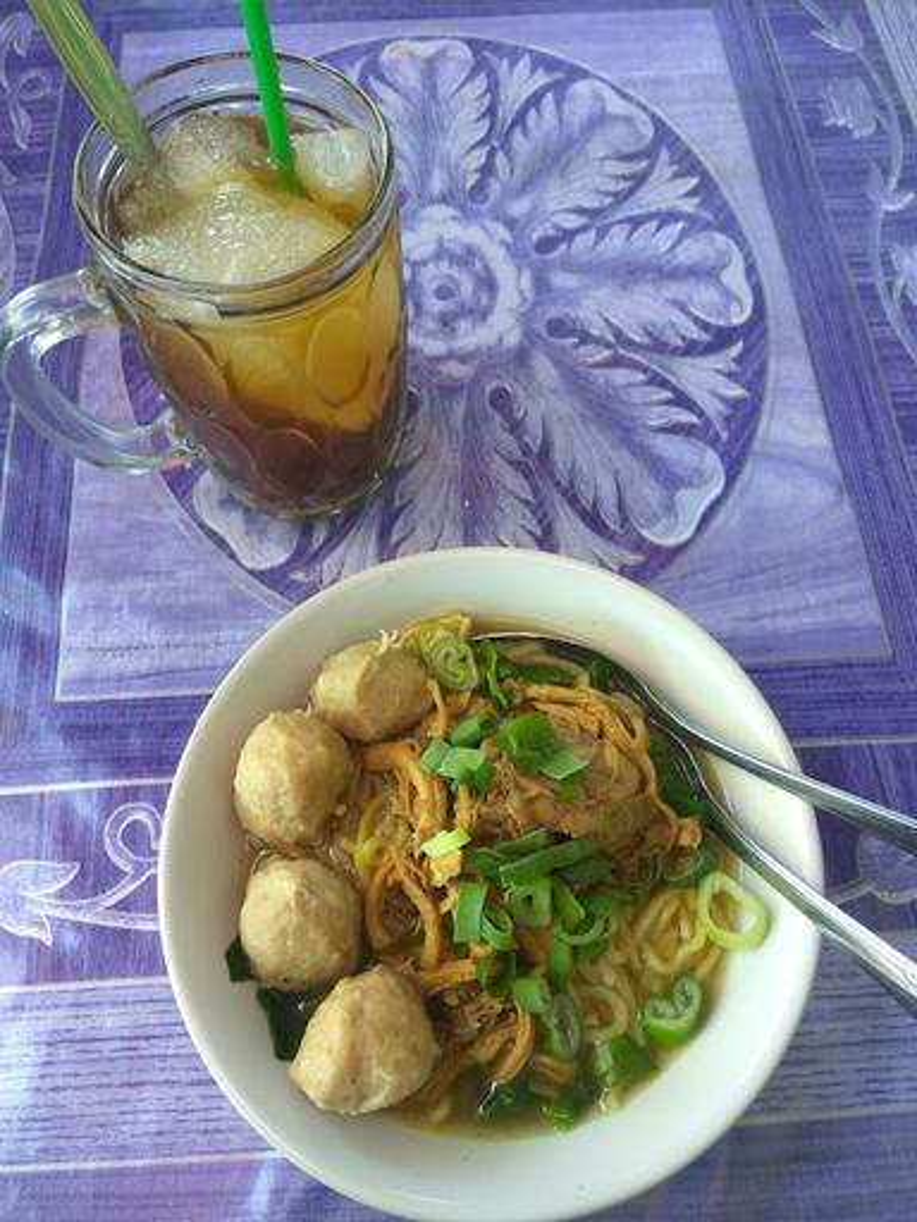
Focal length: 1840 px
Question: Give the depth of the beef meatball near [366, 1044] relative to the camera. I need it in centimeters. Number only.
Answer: 43.4

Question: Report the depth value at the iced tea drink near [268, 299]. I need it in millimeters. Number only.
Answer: 467

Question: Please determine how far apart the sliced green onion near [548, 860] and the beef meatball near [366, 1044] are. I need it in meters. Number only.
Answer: 0.067

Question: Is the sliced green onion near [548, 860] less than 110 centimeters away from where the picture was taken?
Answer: Yes.

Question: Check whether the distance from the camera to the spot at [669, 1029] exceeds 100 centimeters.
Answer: No.

